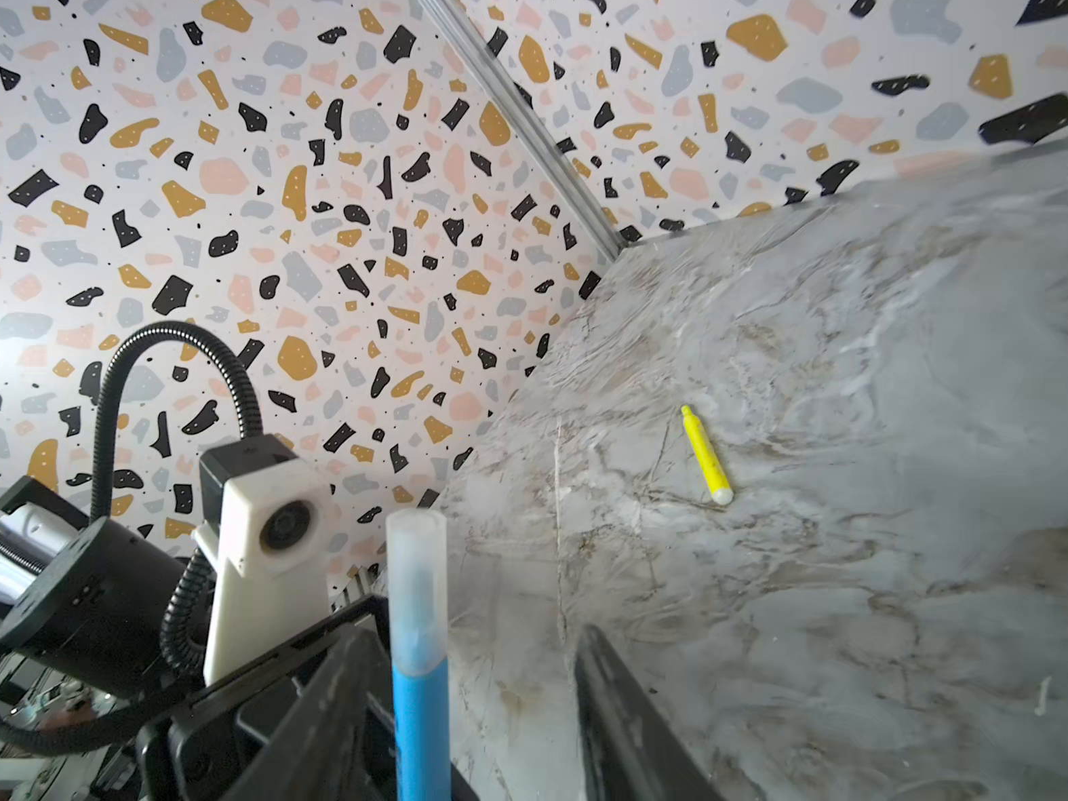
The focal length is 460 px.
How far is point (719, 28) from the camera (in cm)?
50.9
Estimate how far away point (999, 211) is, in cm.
37.2
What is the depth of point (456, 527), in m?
0.652
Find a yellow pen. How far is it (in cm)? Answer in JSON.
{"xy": [713, 471], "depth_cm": 39.2}
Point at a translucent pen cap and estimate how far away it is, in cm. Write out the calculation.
Location: (415, 528)
Edges: (388, 593), (446, 592)
Size in pixels = √((446 − 388)² + (593 − 592)²) = 58 px
Real size ≈ 1.5 cm
Depth = focal length × real size ÷ size in pixels = 460 × 1.5 ÷ 58 = 11.9 cm
